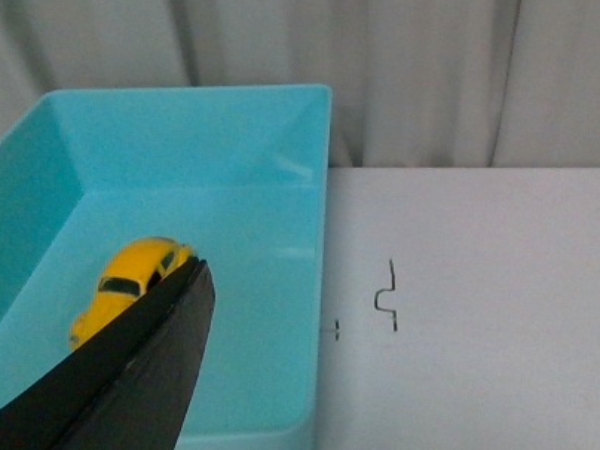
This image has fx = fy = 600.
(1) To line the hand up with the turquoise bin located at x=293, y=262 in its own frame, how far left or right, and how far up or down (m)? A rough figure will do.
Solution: Left by 0.08 meters; down by 0.25 meters.
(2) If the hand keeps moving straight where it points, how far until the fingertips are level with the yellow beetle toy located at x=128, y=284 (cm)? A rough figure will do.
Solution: 21 centimeters.
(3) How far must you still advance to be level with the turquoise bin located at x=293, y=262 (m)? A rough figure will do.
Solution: 0.27 meters.
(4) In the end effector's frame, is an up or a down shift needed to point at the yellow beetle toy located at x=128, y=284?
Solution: Down.
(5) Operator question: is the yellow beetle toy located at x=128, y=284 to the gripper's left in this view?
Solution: Yes.
